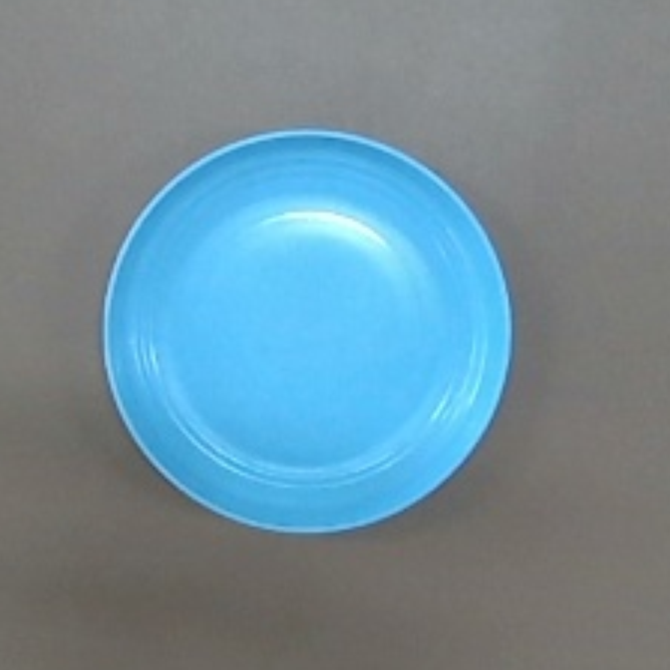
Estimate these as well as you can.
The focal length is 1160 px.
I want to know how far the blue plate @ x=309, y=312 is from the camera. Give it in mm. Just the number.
578

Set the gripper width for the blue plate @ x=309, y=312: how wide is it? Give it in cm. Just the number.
19.6

